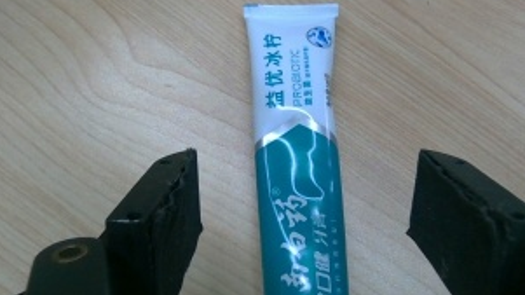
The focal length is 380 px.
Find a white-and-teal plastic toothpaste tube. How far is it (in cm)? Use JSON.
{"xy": [290, 28], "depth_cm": 17.5}
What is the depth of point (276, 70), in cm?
16.7
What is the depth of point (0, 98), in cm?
17.5
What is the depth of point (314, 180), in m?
0.150
